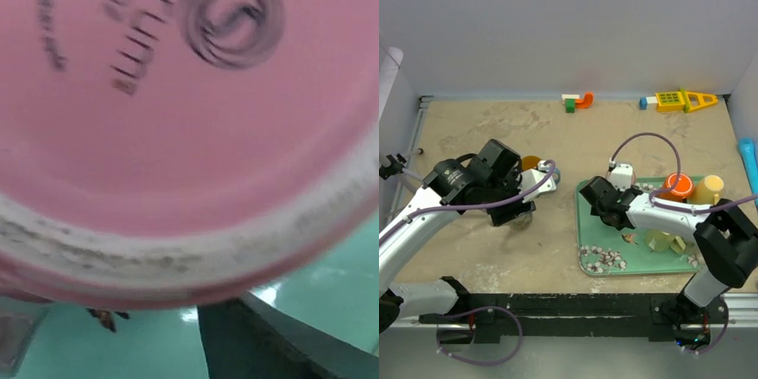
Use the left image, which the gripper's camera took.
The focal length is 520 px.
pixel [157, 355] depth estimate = 183 mm.
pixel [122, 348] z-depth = 179 mm.
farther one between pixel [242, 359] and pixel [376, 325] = Pixel [376, 325].
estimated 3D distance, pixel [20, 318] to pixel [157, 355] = 67 mm.
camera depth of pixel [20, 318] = 130 mm.
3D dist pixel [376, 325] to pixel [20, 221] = 166 mm.
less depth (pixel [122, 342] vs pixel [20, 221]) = Pixel [20, 221].
